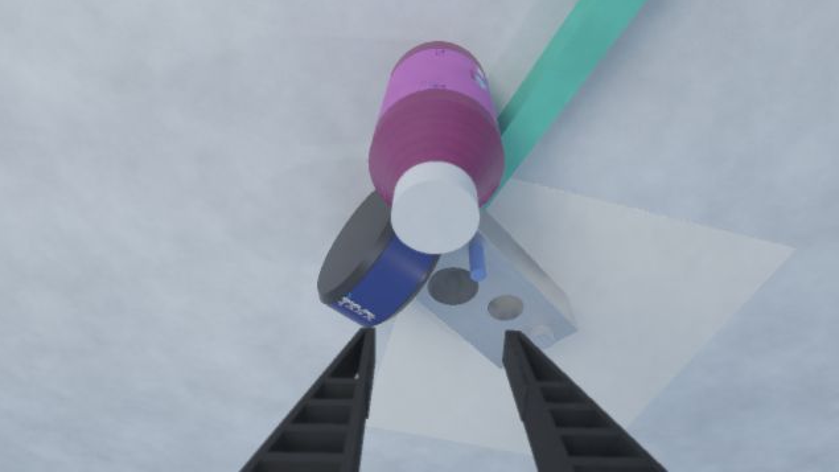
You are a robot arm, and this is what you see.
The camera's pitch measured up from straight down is 36 deg.
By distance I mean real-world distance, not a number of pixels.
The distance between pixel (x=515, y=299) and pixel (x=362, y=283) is 13.3 centimeters.
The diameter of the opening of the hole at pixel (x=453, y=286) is 3.3 centimeters.
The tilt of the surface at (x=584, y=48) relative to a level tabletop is 0 deg.
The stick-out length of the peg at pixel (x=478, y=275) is 2.4 centimeters.
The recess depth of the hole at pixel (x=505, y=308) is 1.5 centimeters.
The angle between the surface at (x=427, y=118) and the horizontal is 59 deg.
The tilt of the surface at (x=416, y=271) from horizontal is 37 deg.
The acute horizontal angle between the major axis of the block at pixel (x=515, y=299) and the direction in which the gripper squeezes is 46 deg.
